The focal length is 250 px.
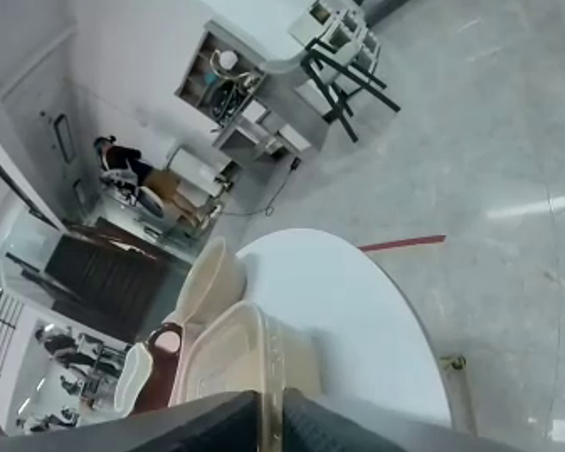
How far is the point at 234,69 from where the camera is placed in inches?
80.00

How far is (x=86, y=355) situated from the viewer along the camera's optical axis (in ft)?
10.631

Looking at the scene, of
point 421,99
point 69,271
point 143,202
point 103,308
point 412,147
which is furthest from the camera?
point 69,271

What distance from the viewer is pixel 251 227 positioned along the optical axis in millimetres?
2601

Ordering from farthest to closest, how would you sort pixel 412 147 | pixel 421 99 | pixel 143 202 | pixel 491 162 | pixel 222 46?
1. pixel 143 202
2. pixel 222 46
3. pixel 421 99
4. pixel 412 147
5. pixel 491 162

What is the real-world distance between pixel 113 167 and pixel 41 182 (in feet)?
6.091

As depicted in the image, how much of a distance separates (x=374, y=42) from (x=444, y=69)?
152.0 cm

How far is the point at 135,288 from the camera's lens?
4.190 metres

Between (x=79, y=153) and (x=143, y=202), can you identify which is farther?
(x=79, y=153)

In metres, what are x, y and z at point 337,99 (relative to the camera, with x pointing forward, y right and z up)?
(2.322, 0.515, 1.198)

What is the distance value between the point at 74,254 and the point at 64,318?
2.827m

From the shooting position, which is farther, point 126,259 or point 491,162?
point 126,259

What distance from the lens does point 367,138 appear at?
1.715 m

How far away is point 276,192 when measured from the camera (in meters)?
2.546

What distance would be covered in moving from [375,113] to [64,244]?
7.126 metres

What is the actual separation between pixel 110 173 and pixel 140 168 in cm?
37.8

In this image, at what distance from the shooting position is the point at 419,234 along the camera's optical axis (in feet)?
3.167

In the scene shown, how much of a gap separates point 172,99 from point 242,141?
39.43 inches

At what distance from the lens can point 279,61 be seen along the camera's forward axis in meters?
1.774

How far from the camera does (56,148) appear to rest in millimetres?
3454

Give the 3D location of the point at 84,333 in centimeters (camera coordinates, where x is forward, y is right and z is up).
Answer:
(313.1, -314.0, -160.5)

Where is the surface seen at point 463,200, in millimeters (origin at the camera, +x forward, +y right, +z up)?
(875, 688, 115)

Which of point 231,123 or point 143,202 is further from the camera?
point 143,202
